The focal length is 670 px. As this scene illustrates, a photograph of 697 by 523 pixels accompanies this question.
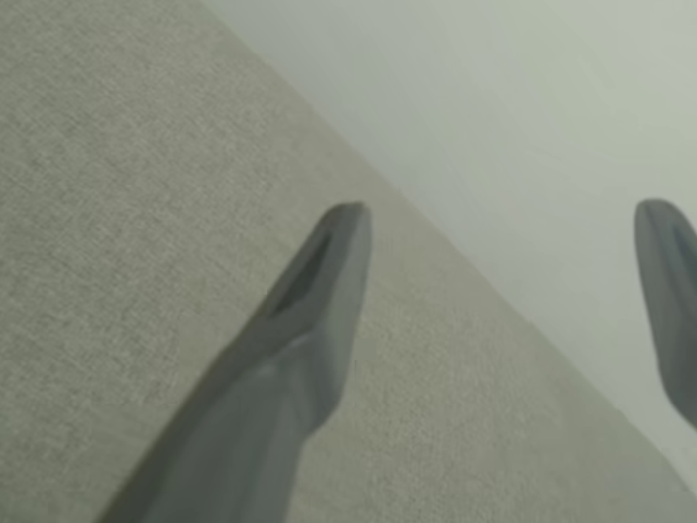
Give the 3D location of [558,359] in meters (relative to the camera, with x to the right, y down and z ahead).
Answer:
(0.171, 0.083, 0.547)

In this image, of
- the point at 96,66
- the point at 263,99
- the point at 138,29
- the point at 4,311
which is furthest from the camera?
the point at 263,99

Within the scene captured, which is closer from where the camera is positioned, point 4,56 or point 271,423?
point 271,423

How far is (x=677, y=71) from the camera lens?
0.584 meters

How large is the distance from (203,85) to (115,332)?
0.160 metres

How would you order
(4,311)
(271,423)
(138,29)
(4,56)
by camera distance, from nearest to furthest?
1. (271,423)
2. (4,311)
3. (4,56)
4. (138,29)

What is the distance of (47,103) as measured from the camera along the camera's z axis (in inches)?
10.95

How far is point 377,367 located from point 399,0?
36.7 centimetres

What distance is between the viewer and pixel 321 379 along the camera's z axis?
8.8 cm

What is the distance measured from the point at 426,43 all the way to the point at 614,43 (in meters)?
0.177

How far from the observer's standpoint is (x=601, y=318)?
2.649 ft

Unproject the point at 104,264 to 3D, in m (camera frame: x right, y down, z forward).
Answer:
(-0.082, 0.000, 0.261)

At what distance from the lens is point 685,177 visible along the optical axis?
65.9cm

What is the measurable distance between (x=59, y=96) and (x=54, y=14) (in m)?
0.048

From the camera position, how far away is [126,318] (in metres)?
0.257

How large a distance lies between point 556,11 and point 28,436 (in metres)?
0.516

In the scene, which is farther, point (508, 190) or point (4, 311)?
point (508, 190)

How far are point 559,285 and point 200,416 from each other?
0.747 meters

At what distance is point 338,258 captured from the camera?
3.77 inches

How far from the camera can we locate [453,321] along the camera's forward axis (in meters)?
0.433

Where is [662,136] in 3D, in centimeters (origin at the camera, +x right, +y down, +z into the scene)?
(31.7, -12.6, 63.2)

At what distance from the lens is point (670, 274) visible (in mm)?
80

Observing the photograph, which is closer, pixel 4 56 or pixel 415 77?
pixel 4 56
